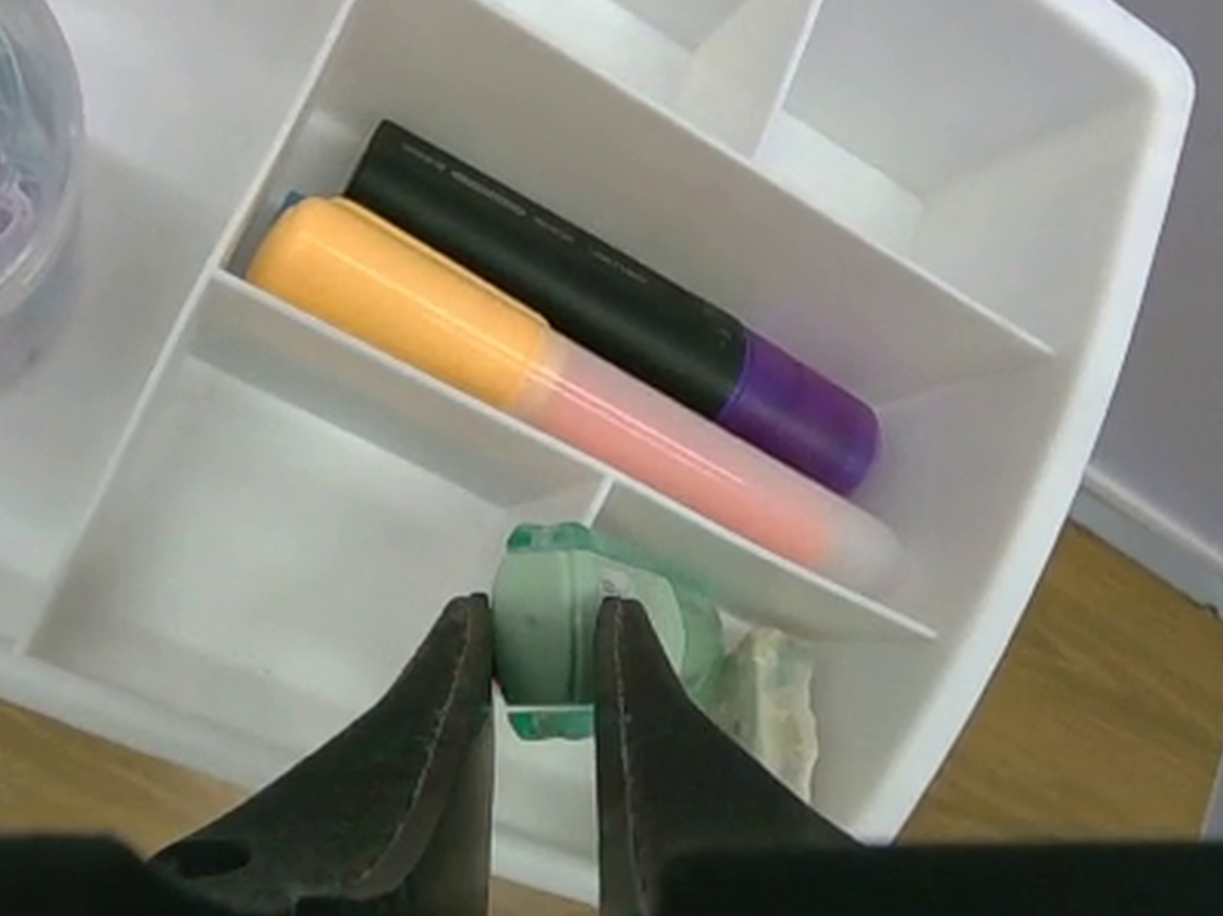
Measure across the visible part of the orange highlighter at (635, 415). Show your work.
Actual size ≈ 11.3 cm
Edge pixels: (275, 229), (897, 551)
Size in pixels = √((897 - 275)² + (551 - 229)²) = 700 px
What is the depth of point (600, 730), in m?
0.104
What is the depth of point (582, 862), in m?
0.173
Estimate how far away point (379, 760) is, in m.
0.094
